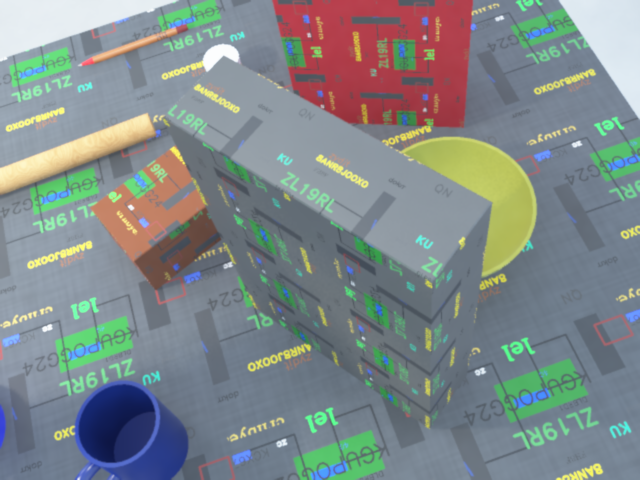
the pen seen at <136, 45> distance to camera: 86.2 centimeters.
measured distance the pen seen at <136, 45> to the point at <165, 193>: 24.8 centimeters.
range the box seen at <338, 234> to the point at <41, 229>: 45.2 centimeters.
